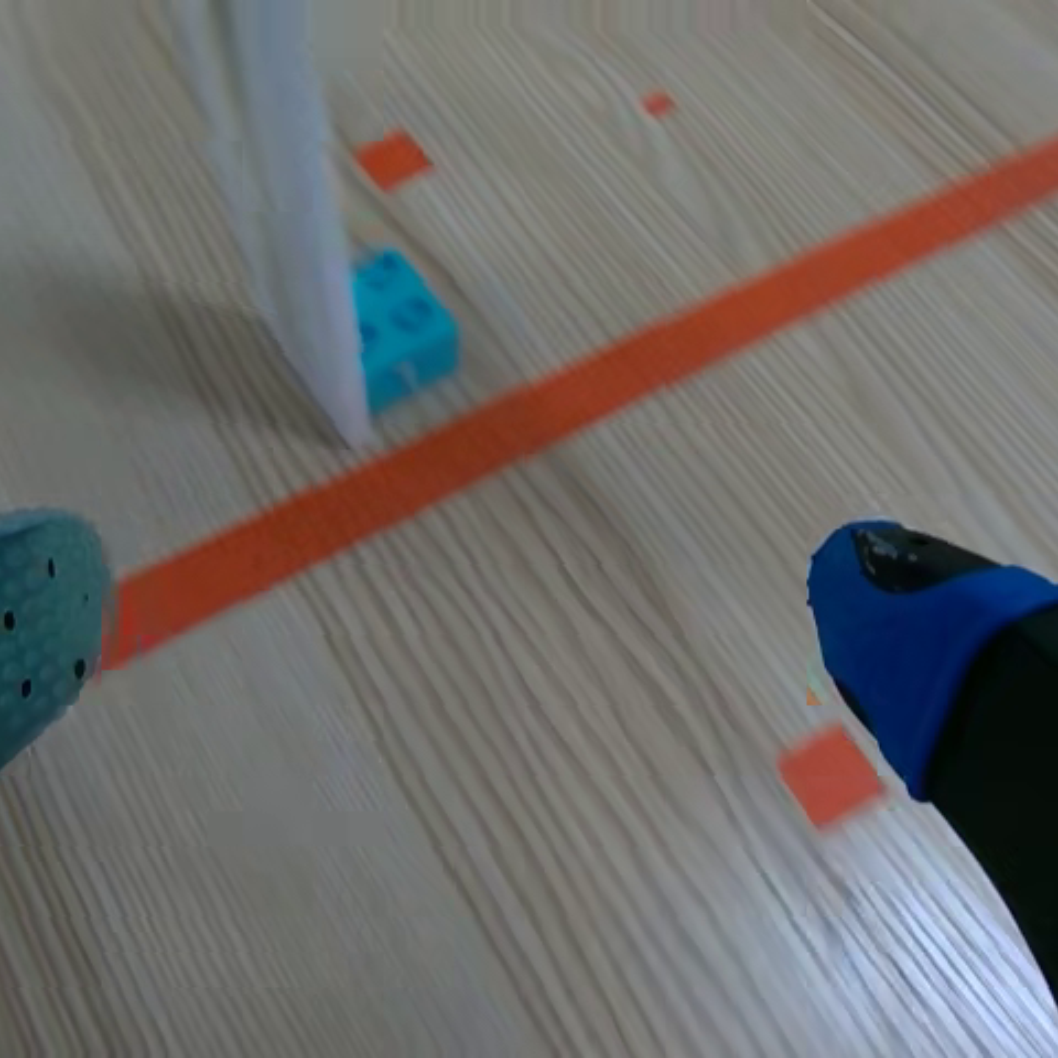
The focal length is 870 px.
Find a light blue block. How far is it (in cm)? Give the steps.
Location: (404, 325)
Opposite edges: (397, 252), (415, 388)
Size in the image = sqrt((415 - 397)^2 + (388 - 252)^2) = 137 px
True size: about 3.7 cm
Distance from the camera = focal length * true size / size in the image = 870 * 3.7 / 137 = 23.5 cm
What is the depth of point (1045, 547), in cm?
22.5
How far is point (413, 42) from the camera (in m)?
0.29
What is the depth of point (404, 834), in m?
0.19
